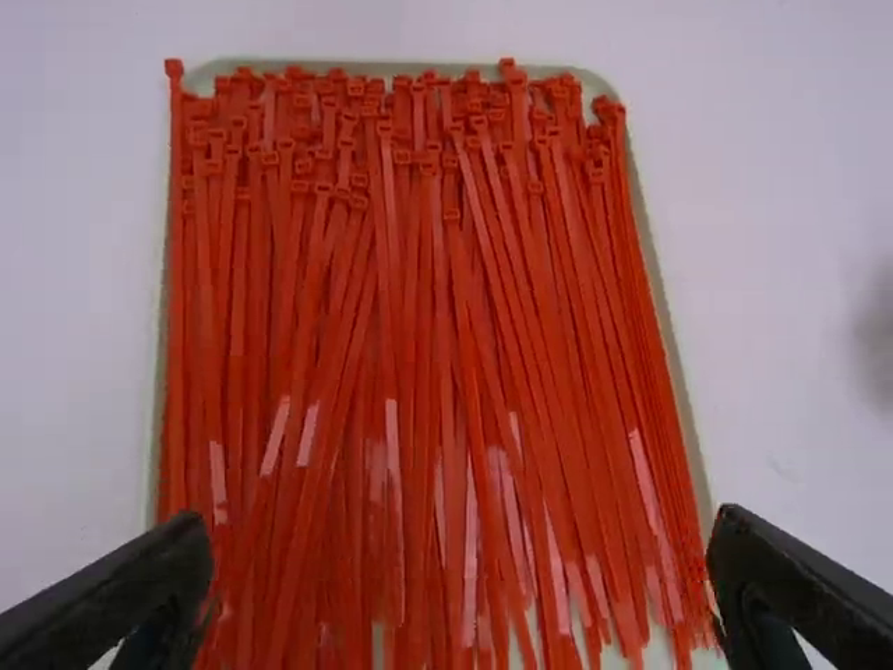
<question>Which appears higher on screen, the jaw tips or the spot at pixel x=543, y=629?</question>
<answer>The jaw tips.</answer>
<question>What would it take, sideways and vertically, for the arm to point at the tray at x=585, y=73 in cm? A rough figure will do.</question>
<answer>8 cm right, then 7 cm up.</answer>
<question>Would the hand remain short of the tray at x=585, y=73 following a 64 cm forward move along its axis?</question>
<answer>No.</answer>
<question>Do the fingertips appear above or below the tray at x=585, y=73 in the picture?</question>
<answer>Below.</answer>
